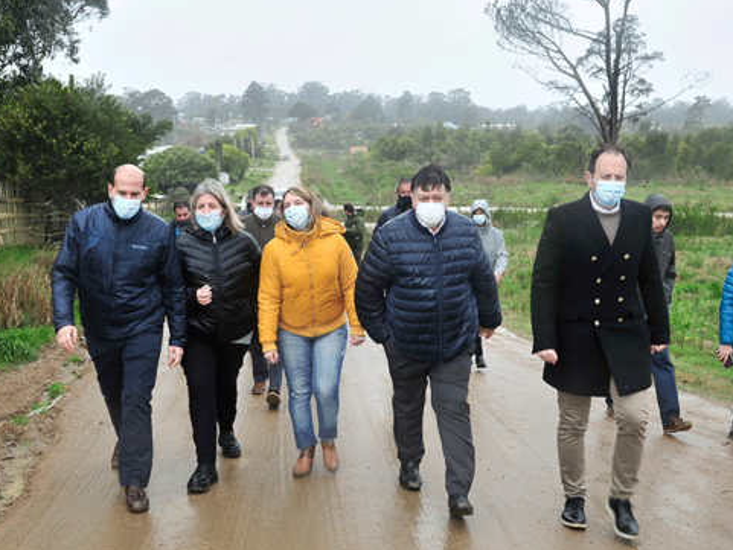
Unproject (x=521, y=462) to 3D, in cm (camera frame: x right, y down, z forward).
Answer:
(116, 140, 518)

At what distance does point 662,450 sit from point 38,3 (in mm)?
18068

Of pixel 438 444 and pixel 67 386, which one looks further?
pixel 67 386

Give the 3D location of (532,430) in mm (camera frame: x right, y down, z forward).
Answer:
(1428, 1339, 5980)

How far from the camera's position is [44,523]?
4.09 meters

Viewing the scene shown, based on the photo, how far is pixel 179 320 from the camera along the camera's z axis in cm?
449

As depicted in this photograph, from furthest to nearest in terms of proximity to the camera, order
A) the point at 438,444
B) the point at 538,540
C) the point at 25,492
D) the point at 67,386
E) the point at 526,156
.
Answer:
the point at 526,156 > the point at 67,386 > the point at 438,444 > the point at 25,492 > the point at 538,540

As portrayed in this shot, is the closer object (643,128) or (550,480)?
(550,480)

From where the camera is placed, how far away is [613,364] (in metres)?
3.88

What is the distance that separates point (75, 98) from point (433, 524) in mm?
19298

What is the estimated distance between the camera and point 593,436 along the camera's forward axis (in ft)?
18.9

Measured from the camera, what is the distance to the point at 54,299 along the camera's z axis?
13.7 feet

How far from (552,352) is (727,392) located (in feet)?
16.0

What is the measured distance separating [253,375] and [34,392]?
2.31m

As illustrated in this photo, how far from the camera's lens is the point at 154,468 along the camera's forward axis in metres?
5.06

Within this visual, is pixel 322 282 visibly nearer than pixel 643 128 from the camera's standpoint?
Yes

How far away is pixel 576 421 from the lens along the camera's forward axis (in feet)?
13.2

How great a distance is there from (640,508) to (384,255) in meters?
2.25

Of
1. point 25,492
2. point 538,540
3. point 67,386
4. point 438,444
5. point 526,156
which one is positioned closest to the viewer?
point 538,540

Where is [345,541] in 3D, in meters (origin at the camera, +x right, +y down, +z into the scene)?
(-0.12, 1.50, 3.88)

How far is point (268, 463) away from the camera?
513 centimetres

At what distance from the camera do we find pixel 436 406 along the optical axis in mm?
4335

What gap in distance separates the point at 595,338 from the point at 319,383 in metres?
1.90
